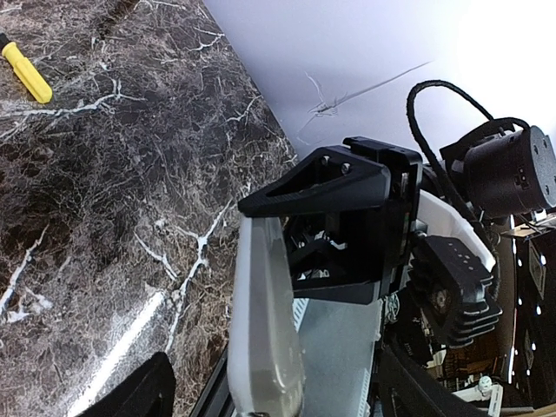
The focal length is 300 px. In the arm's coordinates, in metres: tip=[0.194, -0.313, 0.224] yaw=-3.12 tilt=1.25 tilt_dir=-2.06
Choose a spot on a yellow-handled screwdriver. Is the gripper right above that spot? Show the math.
Yellow-handled screwdriver: at (33, 76)
Where the gripper would land: (72, 350)
Offset right in the image ≈ -0.138 m
Offset up in the image ≈ 0.225 m
Image right, in the arm's axes = (cos(yaw), sin(yaw)) = (cos(-3.12), sin(-3.12)) = (-1.000, -0.022)
Image up, in the arm's axes = (-sin(yaw), cos(yaw)) = (0.022, -1.000)
Move = offset right × image right + offset up × image up = -0.138 × (-1.000, -0.022) + 0.225 × (0.022, -1.000) = (0.143, -0.222) m
Goal = tip + move = (0.194, -0.313) + (0.143, -0.222) = (0.337, -0.535) m
Length of the move = √(0.143² + (-0.222)²) = 0.264 m
Lined up (within 0.02 m)? 0.264 ≥ 0.02, so no
